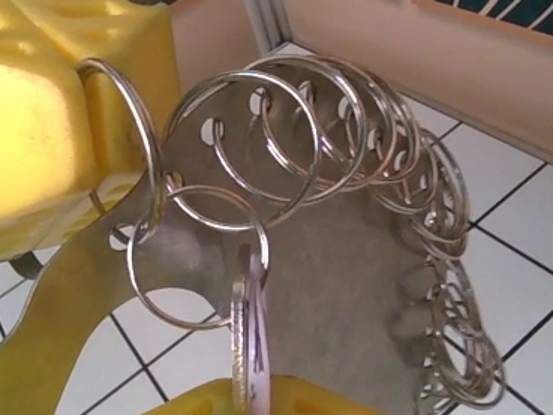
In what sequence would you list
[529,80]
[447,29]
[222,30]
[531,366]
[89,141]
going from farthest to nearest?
[222,30], [447,29], [529,80], [531,366], [89,141]

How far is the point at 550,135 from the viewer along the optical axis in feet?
1.869

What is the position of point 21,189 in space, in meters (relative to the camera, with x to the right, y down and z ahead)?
(-0.033, -0.002, 0.074)

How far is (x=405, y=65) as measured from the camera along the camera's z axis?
0.688 meters

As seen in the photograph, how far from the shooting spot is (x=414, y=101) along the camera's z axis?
671mm

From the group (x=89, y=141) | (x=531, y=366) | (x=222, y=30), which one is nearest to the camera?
(x=89, y=141)

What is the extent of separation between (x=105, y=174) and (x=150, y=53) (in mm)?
24

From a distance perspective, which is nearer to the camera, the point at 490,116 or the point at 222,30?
the point at 490,116

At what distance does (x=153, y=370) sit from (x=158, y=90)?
462mm

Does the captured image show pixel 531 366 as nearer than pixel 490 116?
Yes

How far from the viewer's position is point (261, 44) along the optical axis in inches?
34.21

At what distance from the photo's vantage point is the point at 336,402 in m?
0.082

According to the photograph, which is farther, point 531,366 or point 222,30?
point 222,30

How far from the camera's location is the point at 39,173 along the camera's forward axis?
73 millimetres

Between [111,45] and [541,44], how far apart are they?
20.44 inches

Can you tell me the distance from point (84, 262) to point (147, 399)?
399 millimetres

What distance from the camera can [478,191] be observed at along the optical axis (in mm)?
558

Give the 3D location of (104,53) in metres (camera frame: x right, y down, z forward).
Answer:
(-0.022, -0.020, 0.075)

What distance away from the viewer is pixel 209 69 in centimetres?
84.4

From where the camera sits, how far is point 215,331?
0.525 metres

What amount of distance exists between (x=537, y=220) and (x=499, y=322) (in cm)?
10.7

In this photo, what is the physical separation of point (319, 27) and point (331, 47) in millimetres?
30

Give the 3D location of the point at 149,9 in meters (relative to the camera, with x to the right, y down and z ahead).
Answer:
(-0.021, -0.033, 0.097)
